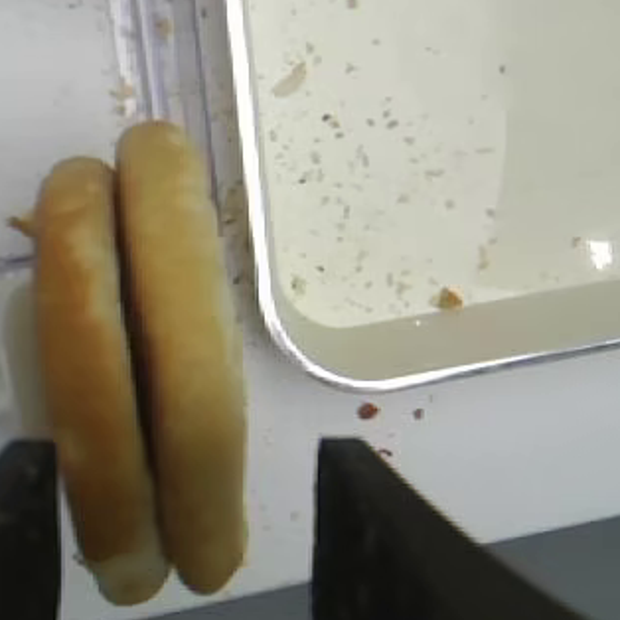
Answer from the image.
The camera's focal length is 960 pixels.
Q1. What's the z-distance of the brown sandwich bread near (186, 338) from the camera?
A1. 149 millimeters

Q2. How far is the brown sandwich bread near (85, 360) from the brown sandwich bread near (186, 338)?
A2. 16 millimeters

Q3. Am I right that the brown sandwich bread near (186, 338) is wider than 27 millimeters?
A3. No

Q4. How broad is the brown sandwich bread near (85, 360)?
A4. 15 millimeters

